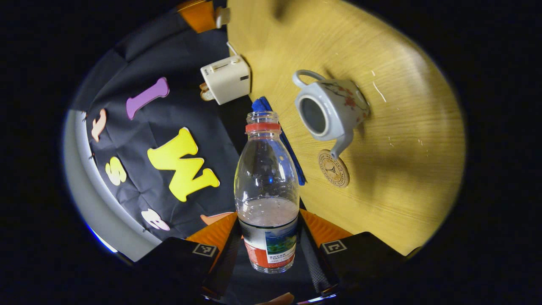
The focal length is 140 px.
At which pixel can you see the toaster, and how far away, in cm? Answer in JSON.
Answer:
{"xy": [226, 79], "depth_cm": 34.8}

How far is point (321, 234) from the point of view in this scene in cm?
7.9

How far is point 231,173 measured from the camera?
624mm

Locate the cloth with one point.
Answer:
[292,152]

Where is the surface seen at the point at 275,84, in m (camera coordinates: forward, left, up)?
(0.302, -0.013, 0.207)

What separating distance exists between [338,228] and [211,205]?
0.692m

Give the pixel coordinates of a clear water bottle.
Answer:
[266, 169]

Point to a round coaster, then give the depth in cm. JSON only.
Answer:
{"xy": [333, 169], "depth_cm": 26.8}

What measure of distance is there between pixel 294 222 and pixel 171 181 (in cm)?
71.9

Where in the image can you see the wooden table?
[402,169]

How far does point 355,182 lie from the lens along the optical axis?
8.53 inches

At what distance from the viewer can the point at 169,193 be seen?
56.9 centimetres

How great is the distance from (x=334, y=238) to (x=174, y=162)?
72.5cm

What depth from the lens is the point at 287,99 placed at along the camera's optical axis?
11.72 inches

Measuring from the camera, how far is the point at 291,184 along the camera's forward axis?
0.099 metres

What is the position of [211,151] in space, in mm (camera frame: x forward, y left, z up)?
(599, 278, 22)

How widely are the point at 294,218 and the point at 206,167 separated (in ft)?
1.955

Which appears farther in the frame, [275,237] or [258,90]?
[258,90]

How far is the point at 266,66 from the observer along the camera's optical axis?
0.273 metres

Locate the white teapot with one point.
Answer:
[334, 108]

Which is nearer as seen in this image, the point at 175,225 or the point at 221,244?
the point at 221,244

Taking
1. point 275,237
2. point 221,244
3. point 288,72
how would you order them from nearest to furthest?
point 221,244, point 275,237, point 288,72

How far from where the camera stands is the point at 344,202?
291 millimetres
